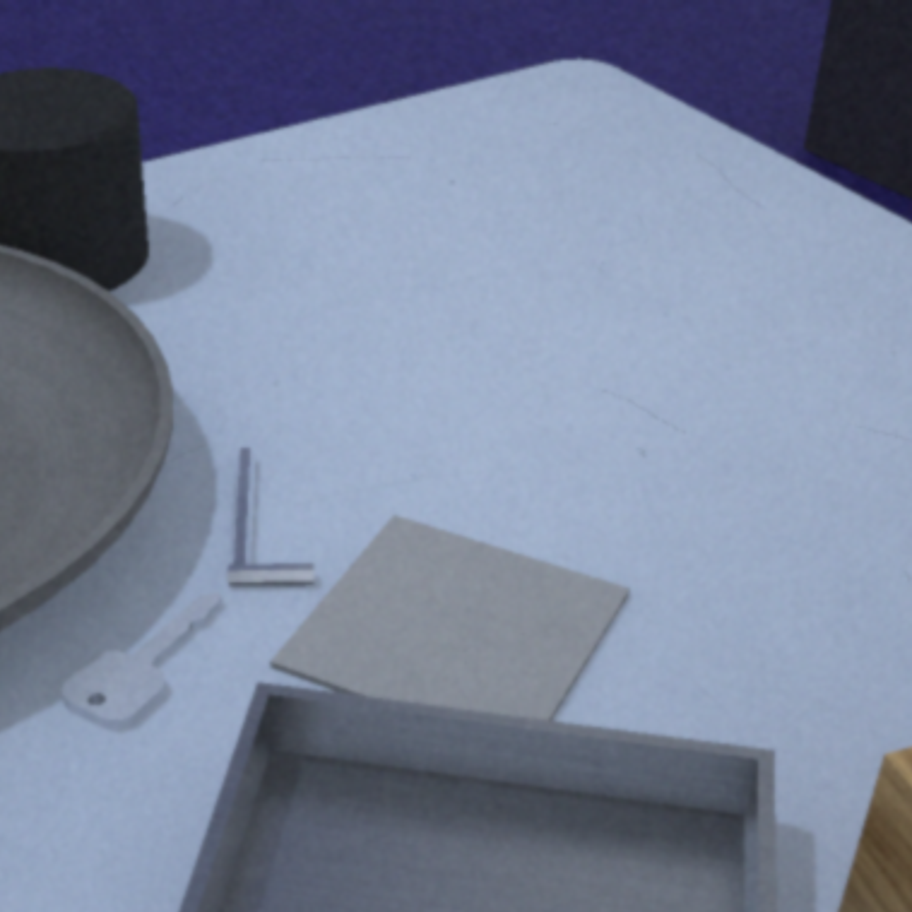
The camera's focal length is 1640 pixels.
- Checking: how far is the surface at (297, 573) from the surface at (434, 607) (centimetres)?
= 3.5
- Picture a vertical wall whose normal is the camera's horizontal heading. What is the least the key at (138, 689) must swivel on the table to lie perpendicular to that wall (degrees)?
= 29
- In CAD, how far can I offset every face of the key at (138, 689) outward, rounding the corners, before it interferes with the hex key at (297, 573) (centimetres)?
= 0.5
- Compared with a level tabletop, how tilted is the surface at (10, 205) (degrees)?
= 90
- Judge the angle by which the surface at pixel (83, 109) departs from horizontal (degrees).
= 0
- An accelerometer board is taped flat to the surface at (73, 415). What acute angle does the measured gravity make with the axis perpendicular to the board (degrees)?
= 19
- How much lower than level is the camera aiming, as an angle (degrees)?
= 35
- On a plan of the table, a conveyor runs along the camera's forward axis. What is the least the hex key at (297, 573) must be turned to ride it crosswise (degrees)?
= 86
